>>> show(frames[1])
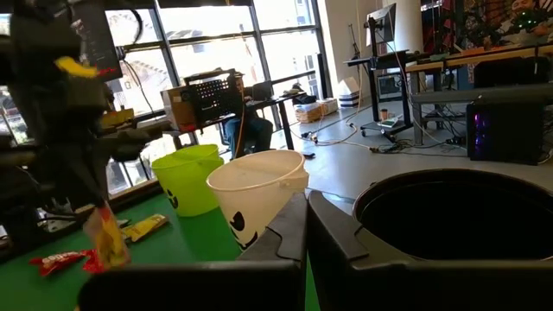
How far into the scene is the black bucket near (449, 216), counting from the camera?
0.28 m

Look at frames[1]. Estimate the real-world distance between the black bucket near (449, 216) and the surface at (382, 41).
3.29 m

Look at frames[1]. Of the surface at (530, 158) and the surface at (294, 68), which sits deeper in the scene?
the surface at (294, 68)

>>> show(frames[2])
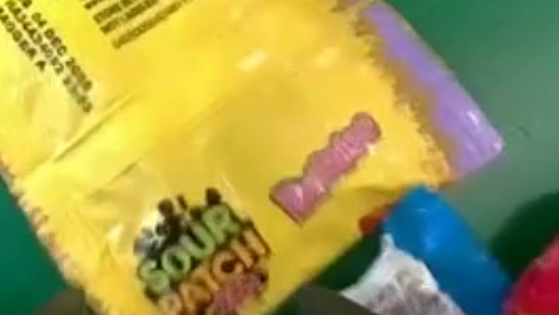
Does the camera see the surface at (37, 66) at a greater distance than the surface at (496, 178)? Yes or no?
no

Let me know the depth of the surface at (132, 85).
0.12 m

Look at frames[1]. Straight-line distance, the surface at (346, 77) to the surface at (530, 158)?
4.13 m

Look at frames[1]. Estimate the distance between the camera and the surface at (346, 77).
5.90 m

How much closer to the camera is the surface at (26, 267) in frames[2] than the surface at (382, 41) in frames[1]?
3.01 m

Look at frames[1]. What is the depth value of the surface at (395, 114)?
3.82 m

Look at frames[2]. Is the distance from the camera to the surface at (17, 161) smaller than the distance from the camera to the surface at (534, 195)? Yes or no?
yes

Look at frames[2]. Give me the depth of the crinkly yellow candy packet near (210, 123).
0.12 m

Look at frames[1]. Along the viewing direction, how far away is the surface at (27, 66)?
0.31 m

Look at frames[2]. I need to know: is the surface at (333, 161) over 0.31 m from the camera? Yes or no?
no

